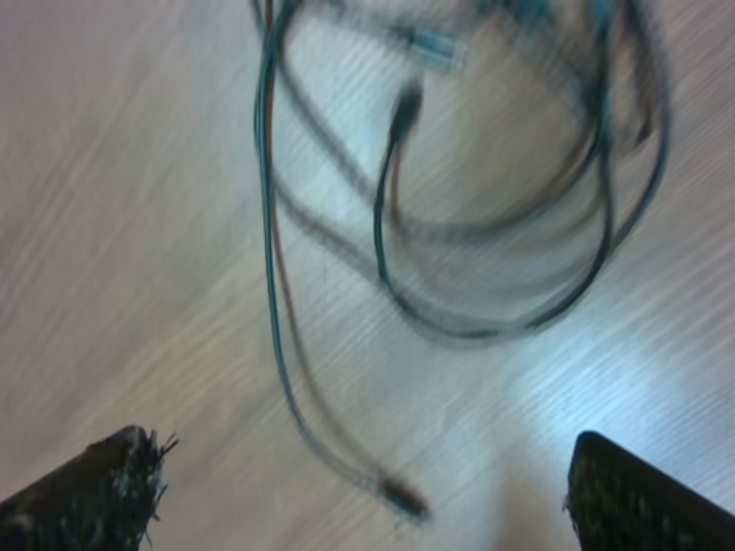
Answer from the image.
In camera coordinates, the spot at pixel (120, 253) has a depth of 0.311 m.
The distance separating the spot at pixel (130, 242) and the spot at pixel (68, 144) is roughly 0.067 m.
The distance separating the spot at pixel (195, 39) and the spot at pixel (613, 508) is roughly 0.286 m.
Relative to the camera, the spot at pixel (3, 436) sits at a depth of 0.365 m.
